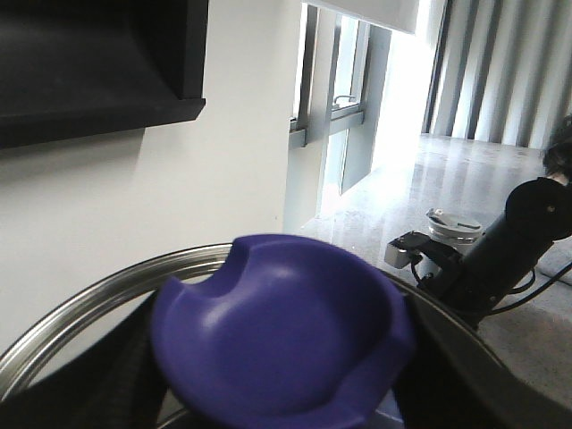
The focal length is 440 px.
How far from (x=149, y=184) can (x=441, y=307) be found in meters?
0.383

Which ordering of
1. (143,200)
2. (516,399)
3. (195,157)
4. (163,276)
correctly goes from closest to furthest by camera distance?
1. (516,399)
2. (163,276)
3. (143,200)
4. (195,157)

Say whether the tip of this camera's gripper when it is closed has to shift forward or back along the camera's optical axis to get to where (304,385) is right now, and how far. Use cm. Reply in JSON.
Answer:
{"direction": "back", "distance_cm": 2.9}

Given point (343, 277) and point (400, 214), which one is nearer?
point (343, 277)

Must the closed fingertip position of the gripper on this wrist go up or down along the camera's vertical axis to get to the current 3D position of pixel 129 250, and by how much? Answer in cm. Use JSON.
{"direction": "down", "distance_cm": 2.7}

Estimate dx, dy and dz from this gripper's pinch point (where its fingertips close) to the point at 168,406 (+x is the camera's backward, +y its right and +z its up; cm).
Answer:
(-5.4, -4.5, -4.7)

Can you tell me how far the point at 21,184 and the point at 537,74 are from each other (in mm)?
2393

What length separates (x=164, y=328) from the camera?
0.299 ft

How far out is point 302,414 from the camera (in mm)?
75

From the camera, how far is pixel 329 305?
0.103m

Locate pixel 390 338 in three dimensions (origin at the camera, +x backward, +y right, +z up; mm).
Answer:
(-92, 22, -30)

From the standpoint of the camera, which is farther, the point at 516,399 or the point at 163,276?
the point at 163,276

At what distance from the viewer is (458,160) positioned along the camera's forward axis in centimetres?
178.3

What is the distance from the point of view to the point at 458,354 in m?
0.083

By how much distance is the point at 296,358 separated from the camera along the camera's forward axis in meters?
0.093

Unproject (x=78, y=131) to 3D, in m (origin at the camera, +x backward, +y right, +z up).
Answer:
(-0.333, -0.156, 0.049)

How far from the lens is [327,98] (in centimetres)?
169.8

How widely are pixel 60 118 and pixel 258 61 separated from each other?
0.404 metres

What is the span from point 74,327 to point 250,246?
0.310ft

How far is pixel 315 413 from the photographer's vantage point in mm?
74

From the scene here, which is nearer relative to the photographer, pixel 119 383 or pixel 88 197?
pixel 119 383

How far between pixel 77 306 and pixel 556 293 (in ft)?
2.812

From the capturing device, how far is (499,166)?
174.1cm

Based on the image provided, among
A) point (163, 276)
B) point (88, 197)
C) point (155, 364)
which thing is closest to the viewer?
point (155, 364)

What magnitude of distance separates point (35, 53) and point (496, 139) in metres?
2.406

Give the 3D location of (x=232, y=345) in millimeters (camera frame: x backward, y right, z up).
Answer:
(-94, -11, -32)

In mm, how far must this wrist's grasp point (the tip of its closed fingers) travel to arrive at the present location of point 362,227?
906
